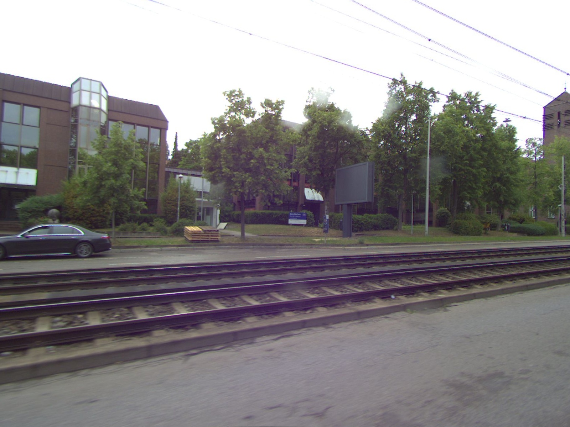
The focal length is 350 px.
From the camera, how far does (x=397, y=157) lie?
34.1m

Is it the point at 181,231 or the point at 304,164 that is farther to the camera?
the point at 304,164

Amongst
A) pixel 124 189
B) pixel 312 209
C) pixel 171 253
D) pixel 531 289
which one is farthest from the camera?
pixel 312 209

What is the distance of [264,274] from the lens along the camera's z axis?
332 inches

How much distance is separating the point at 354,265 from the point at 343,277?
2570 millimetres

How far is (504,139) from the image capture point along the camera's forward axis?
40958mm

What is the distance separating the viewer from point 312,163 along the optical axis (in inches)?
1124

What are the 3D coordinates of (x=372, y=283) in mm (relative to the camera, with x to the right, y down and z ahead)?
(2027, 1571, 8270)

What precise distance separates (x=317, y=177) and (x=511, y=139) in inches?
1132

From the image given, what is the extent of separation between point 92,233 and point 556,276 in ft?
55.4

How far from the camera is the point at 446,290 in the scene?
6730 millimetres

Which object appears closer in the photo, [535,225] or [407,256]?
[407,256]

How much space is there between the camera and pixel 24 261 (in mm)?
12307

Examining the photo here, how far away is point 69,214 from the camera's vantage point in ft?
75.8

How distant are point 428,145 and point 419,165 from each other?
206cm

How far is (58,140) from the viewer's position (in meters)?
27.6

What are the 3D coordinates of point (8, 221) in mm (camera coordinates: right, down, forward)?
(-20133, 555, 24562)

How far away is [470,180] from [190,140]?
33.1 m

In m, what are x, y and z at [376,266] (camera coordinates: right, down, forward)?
(2.65, 1.48, 10.37)

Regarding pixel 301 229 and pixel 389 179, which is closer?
pixel 301 229

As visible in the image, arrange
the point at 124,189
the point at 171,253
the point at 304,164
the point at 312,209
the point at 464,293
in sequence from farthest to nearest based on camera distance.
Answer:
the point at 312,209 > the point at 304,164 > the point at 124,189 > the point at 171,253 > the point at 464,293

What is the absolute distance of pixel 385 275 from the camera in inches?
361

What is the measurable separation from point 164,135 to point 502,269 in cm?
2905
